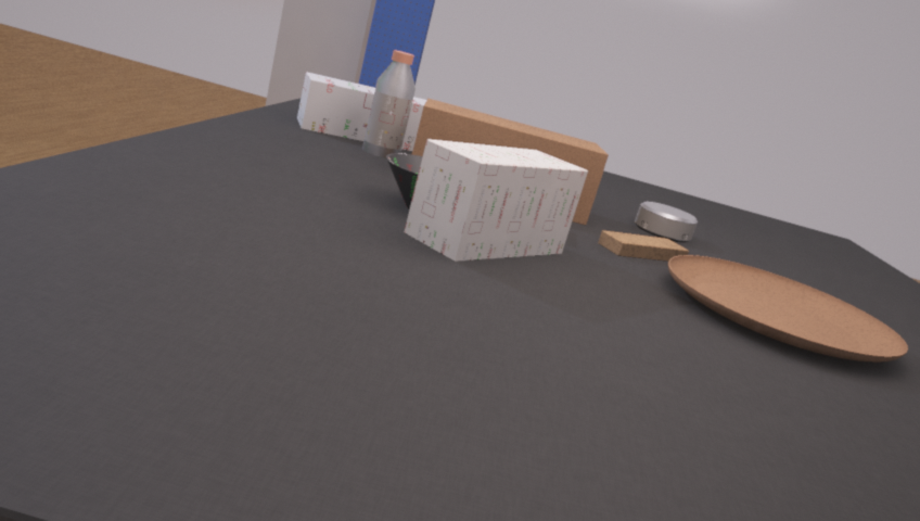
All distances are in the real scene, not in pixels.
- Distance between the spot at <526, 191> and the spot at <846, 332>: 40 centimetres
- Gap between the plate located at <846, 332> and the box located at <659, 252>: 3 centimetres
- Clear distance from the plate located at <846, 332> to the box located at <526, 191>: 12 centimetres
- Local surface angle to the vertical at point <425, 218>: 0°
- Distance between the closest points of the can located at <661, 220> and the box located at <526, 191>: 28 centimetres
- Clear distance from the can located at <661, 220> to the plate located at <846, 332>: 14 centimetres
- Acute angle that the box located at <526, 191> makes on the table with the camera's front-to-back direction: 40°
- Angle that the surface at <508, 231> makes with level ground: 90°
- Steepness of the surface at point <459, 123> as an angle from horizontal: 90°
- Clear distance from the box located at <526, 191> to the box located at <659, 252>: 10 centimetres
